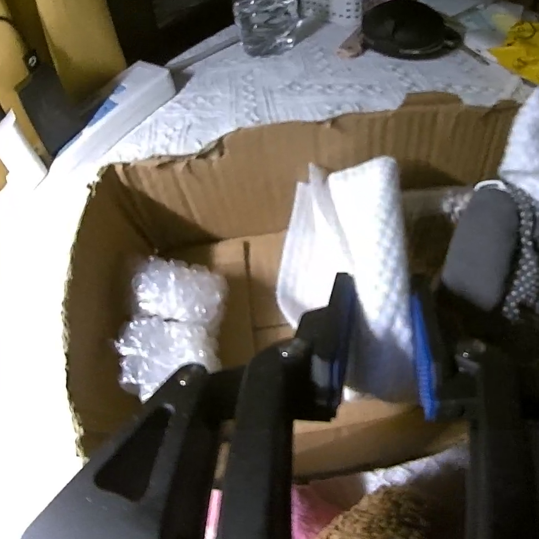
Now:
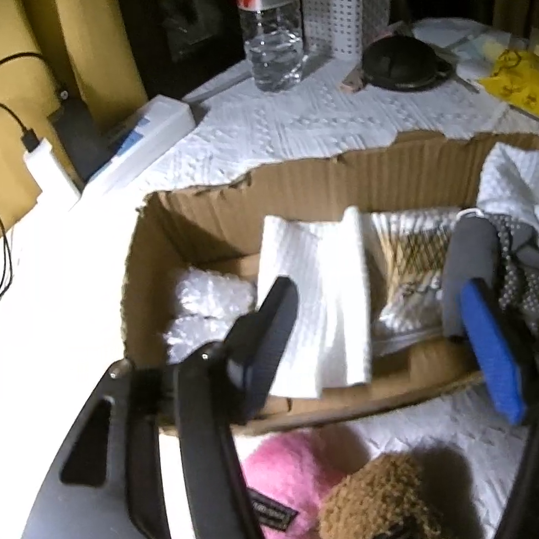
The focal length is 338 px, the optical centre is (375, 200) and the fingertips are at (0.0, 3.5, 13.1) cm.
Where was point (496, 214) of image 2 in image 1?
[520, 189]
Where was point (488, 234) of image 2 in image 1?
[508, 212]
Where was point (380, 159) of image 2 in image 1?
[384, 125]
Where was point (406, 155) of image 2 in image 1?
[415, 122]
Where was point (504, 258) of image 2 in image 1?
[525, 244]
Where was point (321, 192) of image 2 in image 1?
[310, 165]
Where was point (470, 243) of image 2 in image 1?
[486, 221]
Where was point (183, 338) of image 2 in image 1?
[137, 348]
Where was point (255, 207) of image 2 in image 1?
[230, 183]
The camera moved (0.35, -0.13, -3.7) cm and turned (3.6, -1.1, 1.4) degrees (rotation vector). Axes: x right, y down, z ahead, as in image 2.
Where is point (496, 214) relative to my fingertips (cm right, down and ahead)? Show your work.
Match in image 1: (520, 189)
Lens distortion: too large to triangulate
Estimated depth: about 16.5 cm
Right of the camera: about 6.2 cm
Down from the camera: about 0.7 cm
Offset = (right, down, depth) - fingertips = (6.2, 0.7, 16.5) - (0.0, 3.5, 13.1) = (6.2, -2.8, 3.4) cm
Between the fingers? no
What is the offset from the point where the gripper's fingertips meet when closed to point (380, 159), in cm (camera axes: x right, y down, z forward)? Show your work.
Match in image 1: (384, 125)
Lens distortion: small
Corrected for the turn = (384, 125) rotated by (-3.6, 1.1, -1.4) degrees = (389, 147)
Parallax in y = 147 - 159 = -12 px
Pixels from centre = 147 - 200 = -53 px
Depth = (focal length * move down - pixels from centre * move ahead) / parallax = (338 * (-0.13) - (-53) * (-3.7)) / (-12) = (-43.94 - 196.1) / (-12) = -240.04 / (-12) = 20.0 cm
Right of the camera = (x - centre x) * depth / focal length = (380 - 375) * 20.0 / 338 = 0.3 cm
Down from the camera = (y - centre y) * depth / focal length = (159 - 200) * 20.0 / 338 = -2.4 cm
Offset = (right, down, depth) - fingertips = (0.3, -2.4, 20.0) - (0.0, 3.5, 13.1) = (0.3, -5.9, 6.9) cm
Between the fingers? no
